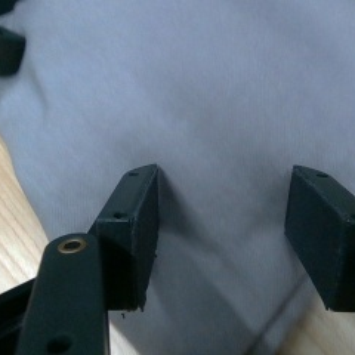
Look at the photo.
[request] depth from camera for the point at (261,31)
[centimetres]
[reply] It's about 16.8 cm away.
[request] Guess how far the point at (206,317) is from the lens. [centimetres]
[reply] It's 9.4 cm away.
[request] The flat cloth located at (219,95) and the point at (138,305): which of them is farther from the lens?
[reply] The flat cloth located at (219,95) is the farther one.
[request] Judging by depth only, is the point at (109,237) nearer to the viewer than the point at (44,241)?
[reply] Yes.
[request] camera to the point at (257,339) distance pls
[centimetres]
[reply] Roughly 8.9 cm.
